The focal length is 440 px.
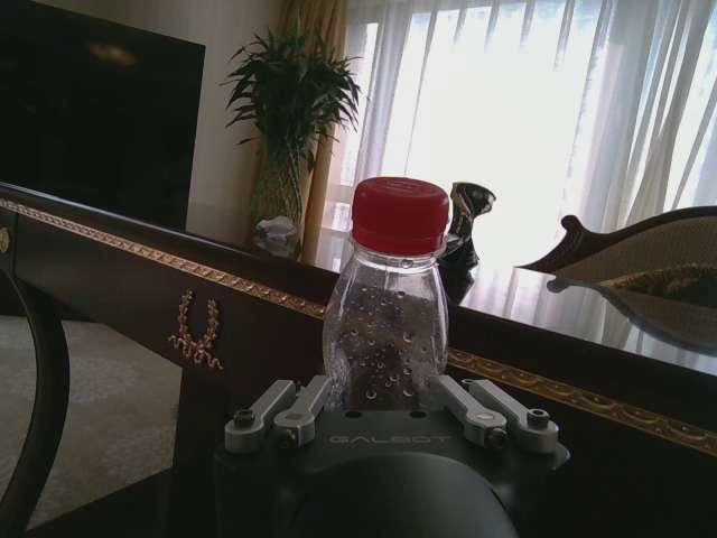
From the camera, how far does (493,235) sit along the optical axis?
8.218 feet

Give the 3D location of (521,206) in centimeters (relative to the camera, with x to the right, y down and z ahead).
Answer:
(92.7, -36.2, 241.4)

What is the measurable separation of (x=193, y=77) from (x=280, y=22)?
1.027 meters

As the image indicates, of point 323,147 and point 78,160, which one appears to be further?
point 323,147

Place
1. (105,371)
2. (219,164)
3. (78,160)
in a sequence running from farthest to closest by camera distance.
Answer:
(219,164), (78,160), (105,371)

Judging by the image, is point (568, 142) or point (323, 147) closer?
point (568, 142)

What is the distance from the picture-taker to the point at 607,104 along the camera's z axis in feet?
7.150

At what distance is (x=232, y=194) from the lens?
315.7 centimetres

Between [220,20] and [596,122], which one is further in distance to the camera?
[220,20]

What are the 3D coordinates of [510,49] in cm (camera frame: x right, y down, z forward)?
(87.4, -124.0, 242.3)

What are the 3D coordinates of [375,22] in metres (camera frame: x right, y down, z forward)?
(0.149, -1.651, 2.882)

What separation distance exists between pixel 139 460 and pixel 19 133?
1844 millimetres

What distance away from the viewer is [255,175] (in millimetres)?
3258

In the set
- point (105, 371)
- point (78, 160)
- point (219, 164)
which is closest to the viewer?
point (105, 371)

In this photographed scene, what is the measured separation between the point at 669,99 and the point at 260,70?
2.001 metres

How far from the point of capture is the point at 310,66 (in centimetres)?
215.2

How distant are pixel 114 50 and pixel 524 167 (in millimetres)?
2286

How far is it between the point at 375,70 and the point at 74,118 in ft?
5.915

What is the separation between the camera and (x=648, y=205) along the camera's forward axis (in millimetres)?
2085

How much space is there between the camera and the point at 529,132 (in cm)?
238.3

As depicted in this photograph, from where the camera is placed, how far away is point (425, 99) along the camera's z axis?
2705mm

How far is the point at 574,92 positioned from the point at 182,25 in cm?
226.6

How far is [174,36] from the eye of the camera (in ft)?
8.684
